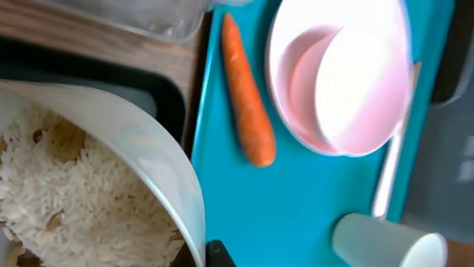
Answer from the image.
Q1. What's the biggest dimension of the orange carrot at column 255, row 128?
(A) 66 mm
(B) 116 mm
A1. B

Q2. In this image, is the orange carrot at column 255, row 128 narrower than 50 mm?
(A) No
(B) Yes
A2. B

